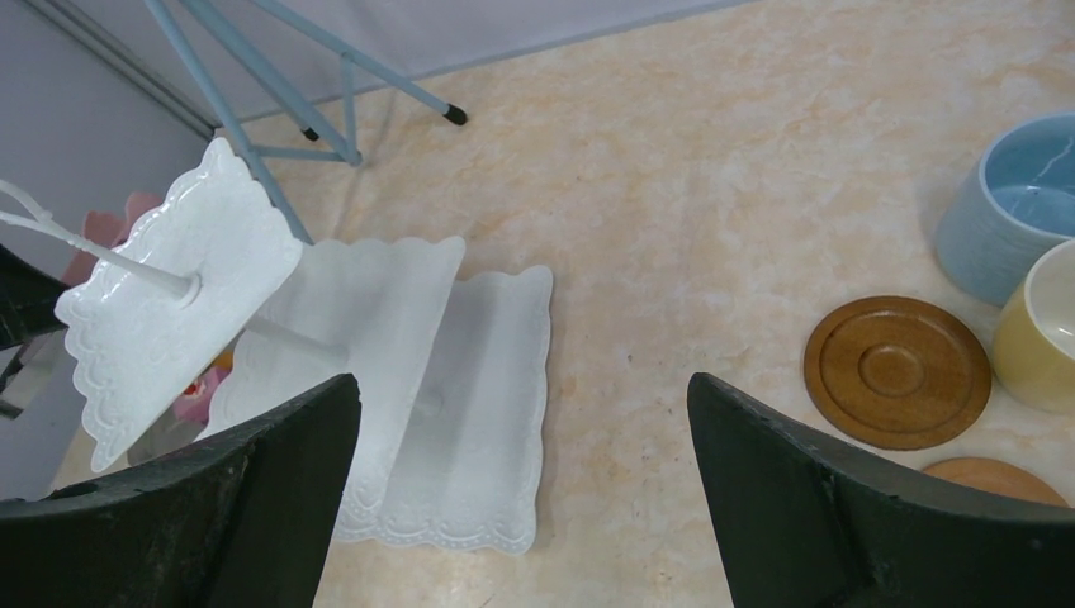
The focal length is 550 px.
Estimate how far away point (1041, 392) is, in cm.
31.9
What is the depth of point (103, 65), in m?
0.797
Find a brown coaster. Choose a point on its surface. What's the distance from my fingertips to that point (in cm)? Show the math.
Where the fingertips would meet: pixel (523, 383), depth ≈ 14.9 cm
Brown coaster: pixel (898, 373), depth ≈ 37.5 cm
Ahead = object depth − fingertip depth = 37.5 − 14.9 = 22.6 cm
Right of the fingertips ≈ 25.3 cm
Down from the fingertips ≈ 2.5 cm
Straight-line distance = √(ahead² + right² + down²) = √(22.6² + 25.3² + 2.5²) = 34.0 cm
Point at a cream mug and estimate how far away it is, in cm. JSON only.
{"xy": [1036, 329], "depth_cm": 28.2}
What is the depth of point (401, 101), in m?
0.737
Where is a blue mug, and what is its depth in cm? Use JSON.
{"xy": [1009, 218], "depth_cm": 31.9}
